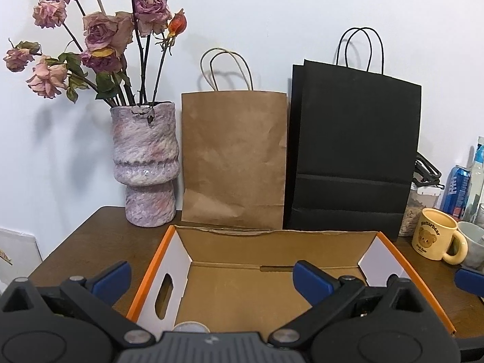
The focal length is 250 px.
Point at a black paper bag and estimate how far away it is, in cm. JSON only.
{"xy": [354, 150], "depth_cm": 39.8}
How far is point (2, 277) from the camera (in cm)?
86.1
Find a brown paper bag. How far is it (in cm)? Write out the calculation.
Location: (233, 157)
Edge pixels: (182, 137), (286, 139)
Apparent span = √((286 - 182)² + (139 - 137)²) = 104 px
Actual span ≈ 20.7 cm
Distance = focal length · actual span / apparent span = 250 · 20.7 / 104 = 49.8 cm
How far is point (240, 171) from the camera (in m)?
0.481
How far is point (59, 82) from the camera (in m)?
0.332
